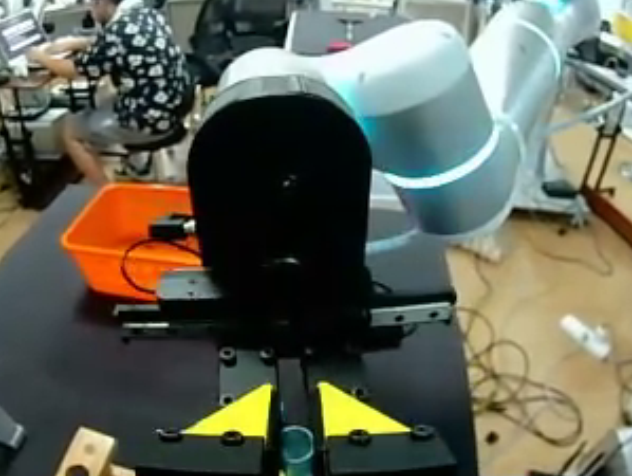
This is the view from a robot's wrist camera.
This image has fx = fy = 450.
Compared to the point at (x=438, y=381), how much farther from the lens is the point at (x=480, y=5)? 11.9 feet
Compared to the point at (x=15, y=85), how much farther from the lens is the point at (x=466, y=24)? 9.2 feet
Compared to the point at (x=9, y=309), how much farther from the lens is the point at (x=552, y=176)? 5.8 feet
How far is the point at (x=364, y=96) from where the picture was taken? 0.9 feet
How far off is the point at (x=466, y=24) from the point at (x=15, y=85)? 14.4 feet
